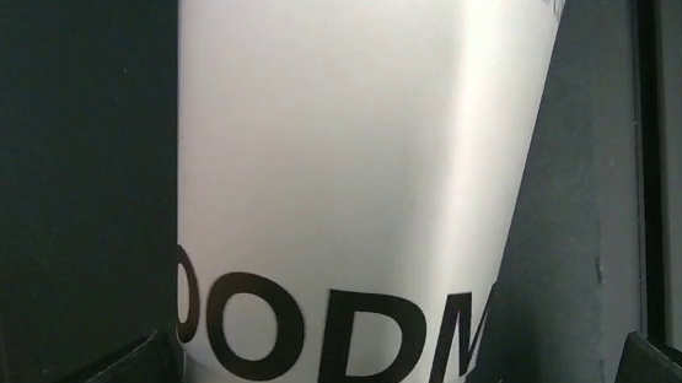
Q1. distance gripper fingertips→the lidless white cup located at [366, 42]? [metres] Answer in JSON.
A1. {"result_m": 0.06}

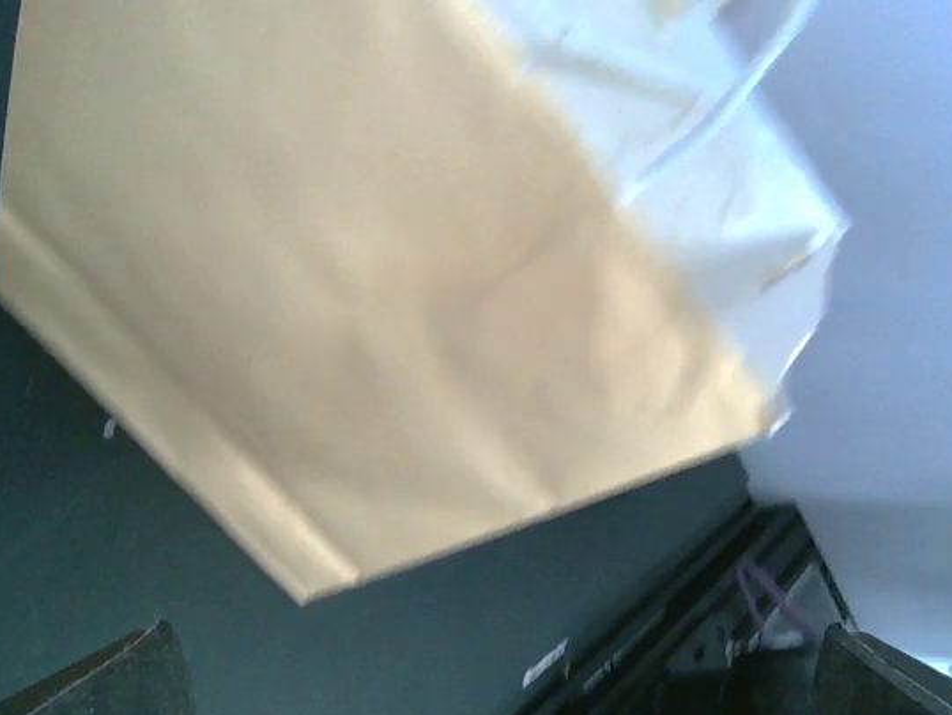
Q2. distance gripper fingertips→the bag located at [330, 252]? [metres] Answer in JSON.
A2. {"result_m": 0.14}

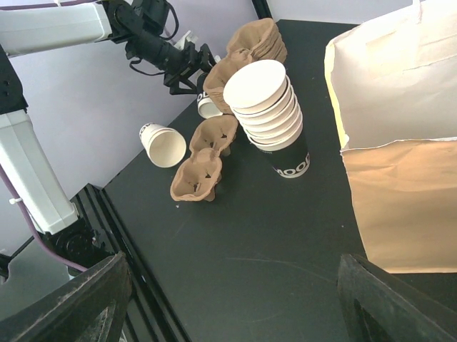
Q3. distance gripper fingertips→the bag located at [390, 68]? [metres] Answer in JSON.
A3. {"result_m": 0.24}

